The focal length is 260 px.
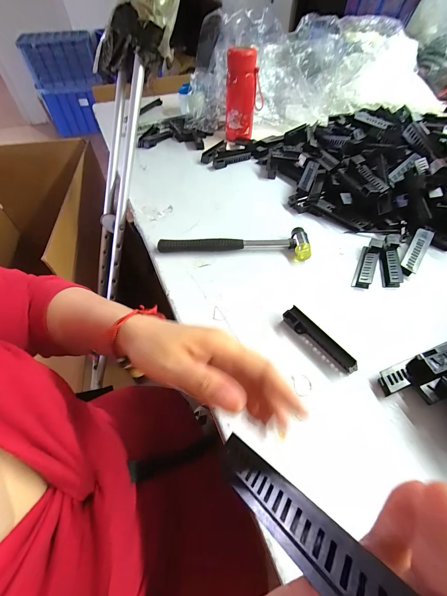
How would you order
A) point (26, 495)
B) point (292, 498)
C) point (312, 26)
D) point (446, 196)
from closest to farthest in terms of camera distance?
point (292, 498)
point (26, 495)
point (446, 196)
point (312, 26)

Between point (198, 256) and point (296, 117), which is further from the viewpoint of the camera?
point (296, 117)

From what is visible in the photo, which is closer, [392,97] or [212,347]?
[212,347]

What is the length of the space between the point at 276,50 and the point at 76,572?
97.4cm

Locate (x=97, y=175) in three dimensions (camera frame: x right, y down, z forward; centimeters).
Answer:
(-41.9, -40.6, 85.0)

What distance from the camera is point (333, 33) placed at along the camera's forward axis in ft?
2.130

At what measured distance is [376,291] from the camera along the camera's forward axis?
0.363 metres

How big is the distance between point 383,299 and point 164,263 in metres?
0.325

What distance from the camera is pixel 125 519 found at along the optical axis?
0.837 feet

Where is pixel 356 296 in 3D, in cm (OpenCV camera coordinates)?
(19.1, -0.2, 36.7)

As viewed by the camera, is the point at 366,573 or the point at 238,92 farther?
the point at 238,92

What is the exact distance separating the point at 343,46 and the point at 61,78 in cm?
216.0

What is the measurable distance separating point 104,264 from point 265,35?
64.0 cm

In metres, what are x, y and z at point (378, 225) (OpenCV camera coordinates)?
(0.260, -0.122, 0.430)

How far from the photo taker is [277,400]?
0.193 meters

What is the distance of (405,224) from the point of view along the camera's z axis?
41.1 centimetres

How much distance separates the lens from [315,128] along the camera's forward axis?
0.616 meters

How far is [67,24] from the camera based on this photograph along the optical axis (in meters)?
1.821

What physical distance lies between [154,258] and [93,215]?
60.9 centimetres

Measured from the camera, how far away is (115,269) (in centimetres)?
54.9

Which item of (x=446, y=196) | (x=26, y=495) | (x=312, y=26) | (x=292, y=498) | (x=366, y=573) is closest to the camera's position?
(x=366, y=573)

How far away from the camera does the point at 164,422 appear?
1.506ft

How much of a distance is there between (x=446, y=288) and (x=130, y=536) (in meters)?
0.515
